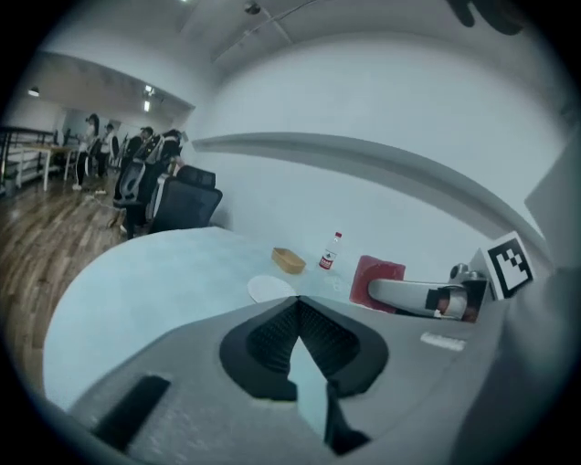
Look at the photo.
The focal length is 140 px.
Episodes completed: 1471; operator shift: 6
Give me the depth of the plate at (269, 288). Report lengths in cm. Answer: 42.4
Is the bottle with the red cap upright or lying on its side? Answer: Upright
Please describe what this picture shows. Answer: A wide-angle view from above a gripper shows a pale table against a white wall with a bottle, a white disc, a tan object and a red object on it, while office chairs and people appear in a room with a wooden floor in the background.
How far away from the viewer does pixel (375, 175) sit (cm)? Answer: 72.1
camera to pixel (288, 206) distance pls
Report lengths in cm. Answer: 102.5
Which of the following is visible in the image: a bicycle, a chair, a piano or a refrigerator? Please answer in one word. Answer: Chair
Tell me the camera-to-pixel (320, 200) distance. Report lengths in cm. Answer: 90.0
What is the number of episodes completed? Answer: The number of episodes completed is 1471.
